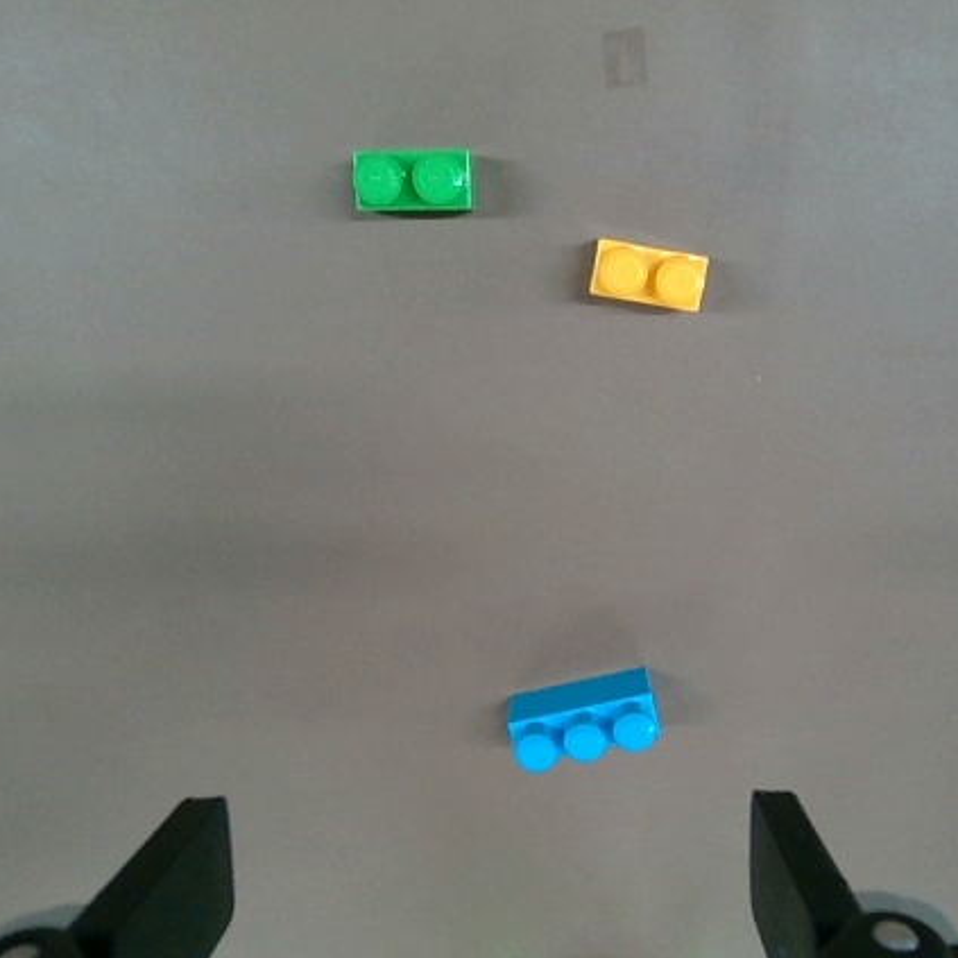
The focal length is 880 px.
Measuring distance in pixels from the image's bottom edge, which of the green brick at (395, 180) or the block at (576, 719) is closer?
the block
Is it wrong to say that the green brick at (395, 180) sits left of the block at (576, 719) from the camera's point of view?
no
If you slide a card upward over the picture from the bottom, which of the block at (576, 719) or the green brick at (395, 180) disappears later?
the green brick
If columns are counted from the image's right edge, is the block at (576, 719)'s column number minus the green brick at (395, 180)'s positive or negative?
negative
